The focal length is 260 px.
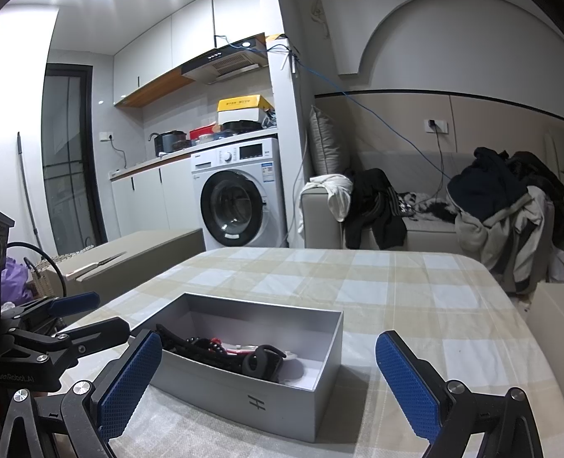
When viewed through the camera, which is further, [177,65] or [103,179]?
[103,179]

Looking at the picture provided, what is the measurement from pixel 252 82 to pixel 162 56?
855 mm

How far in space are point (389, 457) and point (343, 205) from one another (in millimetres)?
1075

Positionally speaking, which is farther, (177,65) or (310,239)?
(177,65)

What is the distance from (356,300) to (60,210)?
8.048 ft

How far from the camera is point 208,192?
1581 mm

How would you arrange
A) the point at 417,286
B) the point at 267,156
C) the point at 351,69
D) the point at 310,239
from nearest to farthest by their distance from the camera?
the point at 417,286 → the point at 310,239 → the point at 267,156 → the point at 351,69

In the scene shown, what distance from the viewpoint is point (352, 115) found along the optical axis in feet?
5.602

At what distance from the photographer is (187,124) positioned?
2.226 meters

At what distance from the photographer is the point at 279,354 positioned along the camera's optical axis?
0.614ft

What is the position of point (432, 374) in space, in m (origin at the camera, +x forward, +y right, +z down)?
(0.063, 0.050, 0.046)

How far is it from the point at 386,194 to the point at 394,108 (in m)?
0.789

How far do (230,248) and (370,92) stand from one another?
5.314 ft

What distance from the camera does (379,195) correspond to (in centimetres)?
126.5

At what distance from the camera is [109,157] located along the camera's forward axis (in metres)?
2.061

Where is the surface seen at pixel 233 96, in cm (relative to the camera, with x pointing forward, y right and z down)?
(201.3, -40.9, -117.5)

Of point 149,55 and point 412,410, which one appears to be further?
point 149,55

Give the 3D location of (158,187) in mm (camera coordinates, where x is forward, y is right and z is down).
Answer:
(1884, -992, -358)

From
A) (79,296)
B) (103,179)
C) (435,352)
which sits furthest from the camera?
(103,179)

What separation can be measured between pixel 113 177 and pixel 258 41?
179.0cm

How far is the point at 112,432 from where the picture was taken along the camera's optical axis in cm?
4.4

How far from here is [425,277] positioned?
1.279 feet

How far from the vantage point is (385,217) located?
3.795 ft
